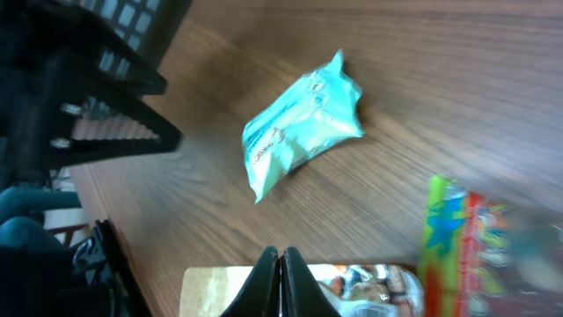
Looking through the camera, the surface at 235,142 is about 12.8 inches away.
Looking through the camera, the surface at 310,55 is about 10.9 inches away.
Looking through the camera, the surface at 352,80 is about 9.7 inches away.
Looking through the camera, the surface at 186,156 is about 15.0 inches away.
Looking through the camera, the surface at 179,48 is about 16.9 inches away.
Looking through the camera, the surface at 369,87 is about 9.2 inches away.
